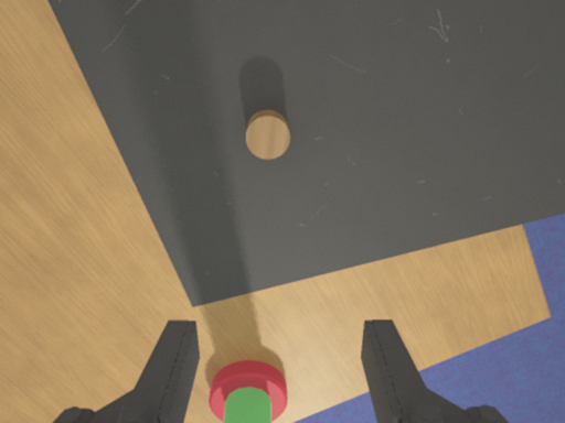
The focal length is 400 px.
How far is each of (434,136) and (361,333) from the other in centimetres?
22.7

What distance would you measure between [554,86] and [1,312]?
559 millimetres

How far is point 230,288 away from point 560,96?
345mm

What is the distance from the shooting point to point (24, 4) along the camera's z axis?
0.946 feet

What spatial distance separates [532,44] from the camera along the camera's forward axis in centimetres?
31.7

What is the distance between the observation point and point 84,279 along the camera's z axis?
0.392 m

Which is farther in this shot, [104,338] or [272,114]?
[104,338]

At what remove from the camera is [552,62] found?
0.323 meters

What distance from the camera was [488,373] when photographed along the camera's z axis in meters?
1.801

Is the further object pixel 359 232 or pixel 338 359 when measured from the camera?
pixel 338 359

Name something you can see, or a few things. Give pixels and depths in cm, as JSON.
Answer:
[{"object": "cylinder", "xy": [267, 134], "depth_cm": 31.3}]

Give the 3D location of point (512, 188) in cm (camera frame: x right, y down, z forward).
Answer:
(21.6, -2.1, 37.1)

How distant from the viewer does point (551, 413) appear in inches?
76.48

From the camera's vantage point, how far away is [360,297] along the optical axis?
41.9 cm

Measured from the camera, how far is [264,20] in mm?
300

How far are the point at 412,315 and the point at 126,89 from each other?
35.9 cm

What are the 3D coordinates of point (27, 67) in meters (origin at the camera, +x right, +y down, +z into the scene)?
(-0.197, -0.111, 0.306)

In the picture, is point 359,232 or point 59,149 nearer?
point 59,149
